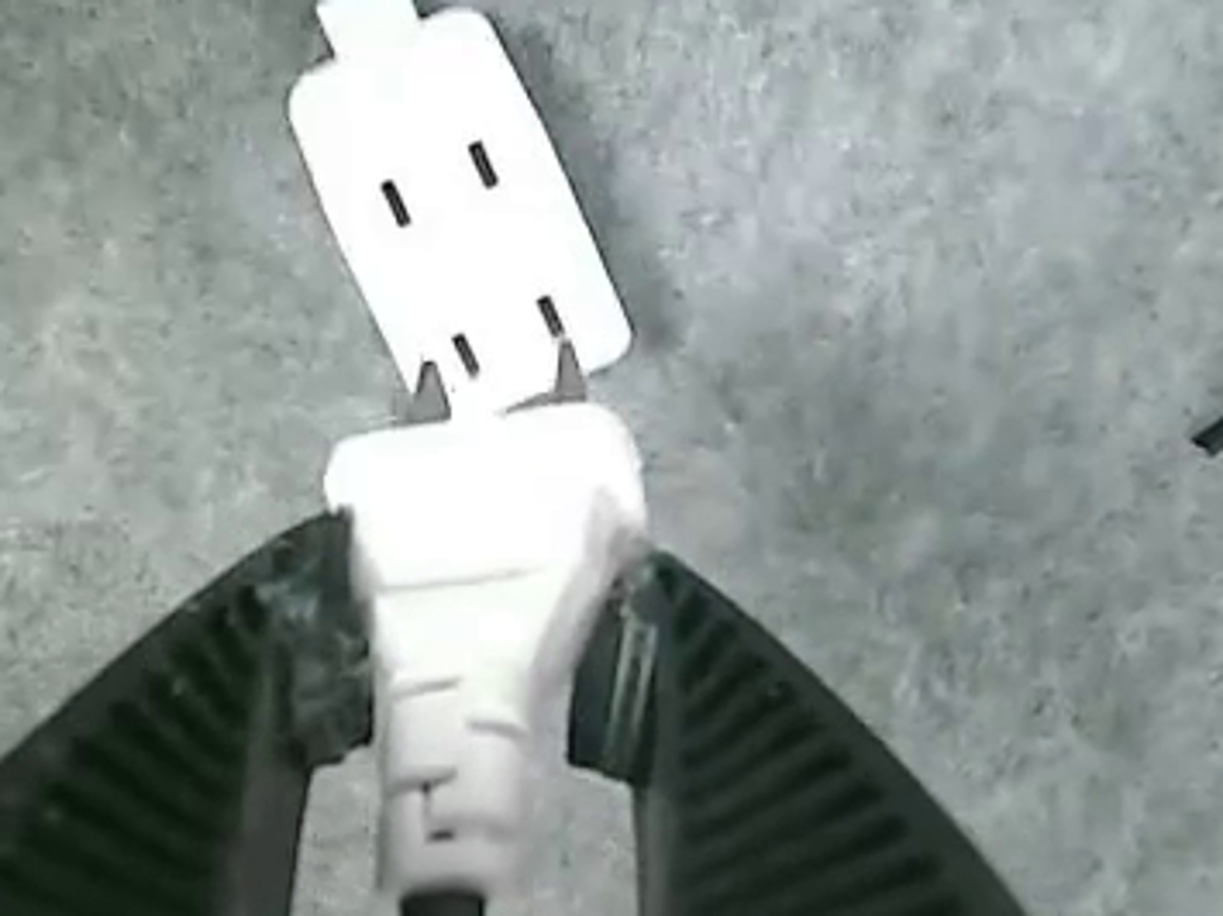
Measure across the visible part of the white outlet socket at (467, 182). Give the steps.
Physical size ≈ 2.9 cm
Edge pixels: (334, 242), (552, 145)
Apparent size = sqrt((552 - 334)^2 + (242 - 145)^2) = 239 px
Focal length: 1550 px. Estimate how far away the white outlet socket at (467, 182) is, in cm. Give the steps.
Distance = focal length * physical size / apparent size = 1550 * 2.9 / 239 = 18.8 cm
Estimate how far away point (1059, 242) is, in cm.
21.8
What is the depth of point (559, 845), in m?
0.238
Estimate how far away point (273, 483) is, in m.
0.218
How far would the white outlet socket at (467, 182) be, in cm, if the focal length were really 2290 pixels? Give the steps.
Distance = focal length * physical size / apparent size = 2290 * 2.9 / 239 = 27.8 cm
